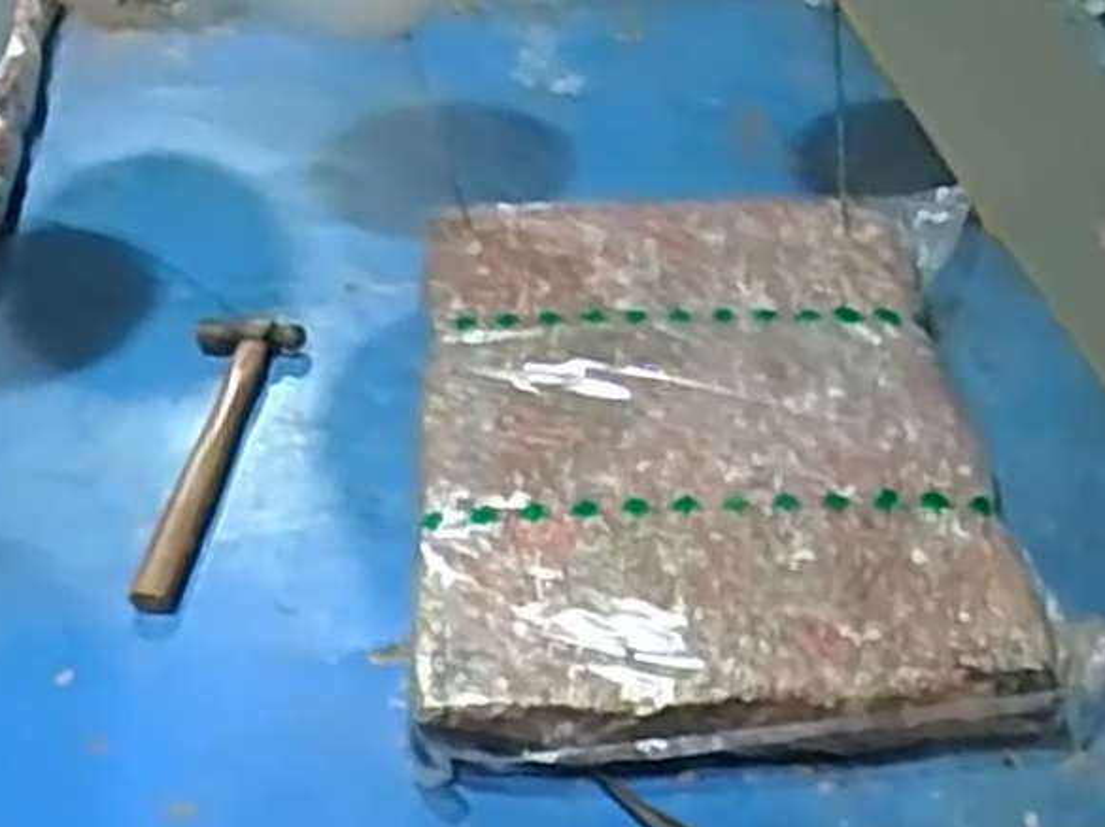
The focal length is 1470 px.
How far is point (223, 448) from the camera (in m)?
0.941
